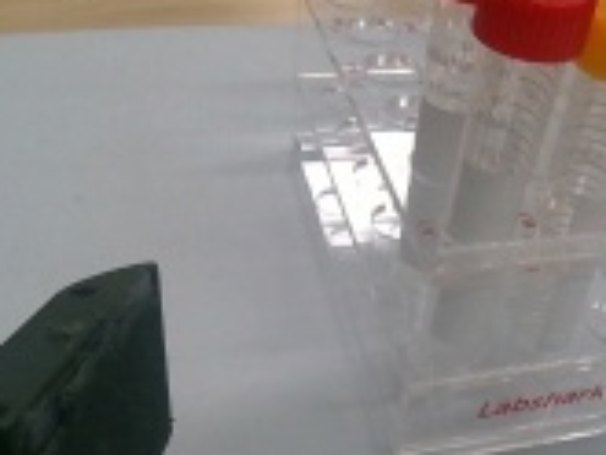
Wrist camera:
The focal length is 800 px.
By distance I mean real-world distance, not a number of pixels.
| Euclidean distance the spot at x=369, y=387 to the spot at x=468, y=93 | 9.6 cm. |
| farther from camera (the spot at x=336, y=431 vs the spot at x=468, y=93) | The spot at x=336, y=431. |
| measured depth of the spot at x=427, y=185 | 18.9 cm. |
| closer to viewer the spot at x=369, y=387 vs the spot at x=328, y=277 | The spot at x=369, y=387. |
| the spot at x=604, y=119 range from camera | 15.6 cm. |
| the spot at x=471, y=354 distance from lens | 18.6 cm. |
